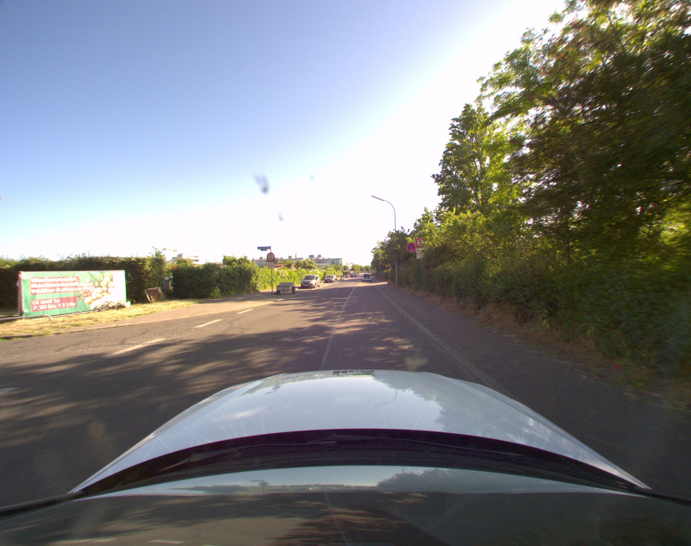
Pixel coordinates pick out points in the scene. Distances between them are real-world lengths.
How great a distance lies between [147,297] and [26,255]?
7.34m

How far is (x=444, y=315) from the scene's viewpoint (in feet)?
27.5

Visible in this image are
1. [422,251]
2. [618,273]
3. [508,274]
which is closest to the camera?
[618,273]

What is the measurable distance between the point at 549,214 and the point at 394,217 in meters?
21.5

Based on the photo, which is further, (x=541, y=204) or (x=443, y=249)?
(x=443, y=249)

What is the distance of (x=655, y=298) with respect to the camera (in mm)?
3226

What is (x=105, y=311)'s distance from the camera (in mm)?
11460

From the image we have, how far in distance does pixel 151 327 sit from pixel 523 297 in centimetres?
1083

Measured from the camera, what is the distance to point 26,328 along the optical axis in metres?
8.51

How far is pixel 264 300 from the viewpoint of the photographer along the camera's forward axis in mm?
15503

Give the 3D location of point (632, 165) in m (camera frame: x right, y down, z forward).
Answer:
(3.04, -1.12, 2.79)

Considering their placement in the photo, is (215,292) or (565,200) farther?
(215,292)

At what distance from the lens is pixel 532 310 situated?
5.79 m

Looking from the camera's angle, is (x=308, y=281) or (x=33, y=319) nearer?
(x=33, y=319)

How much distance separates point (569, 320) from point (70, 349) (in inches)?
411

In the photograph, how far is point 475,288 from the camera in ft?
26.4

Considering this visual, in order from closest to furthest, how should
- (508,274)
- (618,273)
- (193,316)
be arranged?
(618,273) < (508,274) < (193,316)

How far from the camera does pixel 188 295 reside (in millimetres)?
16967

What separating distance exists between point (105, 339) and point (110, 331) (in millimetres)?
1400

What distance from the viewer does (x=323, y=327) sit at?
7.24 metres

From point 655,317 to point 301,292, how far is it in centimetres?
1954

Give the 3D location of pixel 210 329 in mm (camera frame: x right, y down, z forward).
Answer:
(-4096, 1692, 7577)

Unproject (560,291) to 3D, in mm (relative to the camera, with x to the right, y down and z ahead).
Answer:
(3904, 371, 4802)
